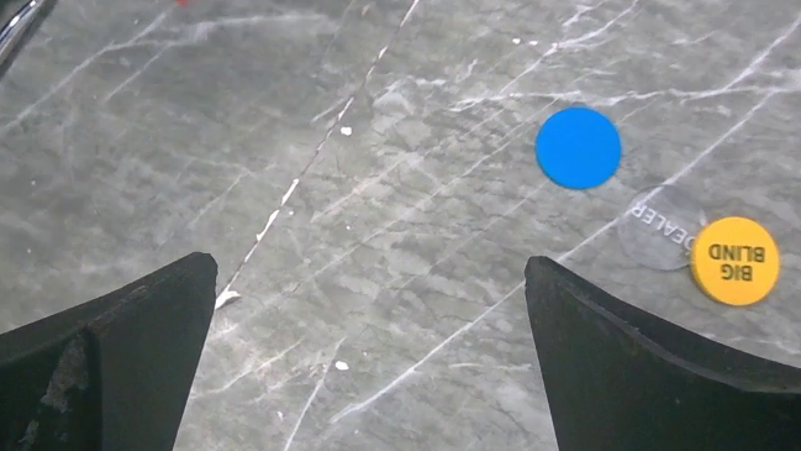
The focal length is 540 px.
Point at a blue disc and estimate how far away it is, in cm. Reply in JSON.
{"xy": [579, 140], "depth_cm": 32.3}
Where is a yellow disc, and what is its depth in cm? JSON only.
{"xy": [736, 258], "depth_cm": 30.2}
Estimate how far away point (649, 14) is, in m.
0.335
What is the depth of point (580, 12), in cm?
33.9
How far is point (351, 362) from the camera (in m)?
0.317
